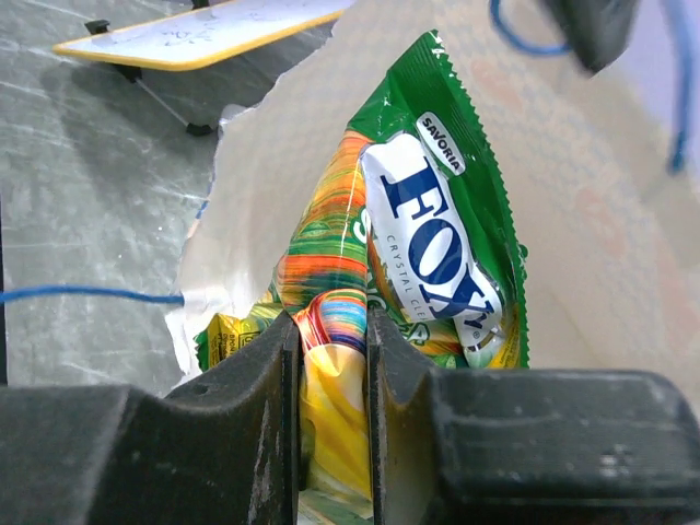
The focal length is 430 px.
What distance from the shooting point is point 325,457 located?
10.6 centimetres

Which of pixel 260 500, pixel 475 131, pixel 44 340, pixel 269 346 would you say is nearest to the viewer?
pixel 260 500

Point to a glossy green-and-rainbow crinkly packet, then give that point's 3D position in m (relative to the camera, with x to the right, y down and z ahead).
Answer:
[438,219], at (0.025, -0.013, 0.137)

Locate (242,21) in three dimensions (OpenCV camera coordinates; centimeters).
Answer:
(-12.2, -25.0, 44.7)

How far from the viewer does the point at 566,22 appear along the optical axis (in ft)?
0.45

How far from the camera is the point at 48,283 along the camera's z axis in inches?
13.30

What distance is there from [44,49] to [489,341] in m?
0.54

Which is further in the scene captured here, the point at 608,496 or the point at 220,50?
the point at 220,50

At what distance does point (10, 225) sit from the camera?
1.143 feet

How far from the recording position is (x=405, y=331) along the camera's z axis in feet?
0.48

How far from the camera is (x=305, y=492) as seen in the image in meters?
0.11

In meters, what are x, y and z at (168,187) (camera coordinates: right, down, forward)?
(-0.187, -0.071, 0.424)

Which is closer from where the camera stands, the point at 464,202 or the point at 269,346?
the point at 269,346

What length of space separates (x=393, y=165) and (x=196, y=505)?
0.339 ft

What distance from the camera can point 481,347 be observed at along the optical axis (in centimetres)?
15.0

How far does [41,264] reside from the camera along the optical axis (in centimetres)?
34.3

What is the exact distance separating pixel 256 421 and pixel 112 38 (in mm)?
490

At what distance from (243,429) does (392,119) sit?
10.6cm
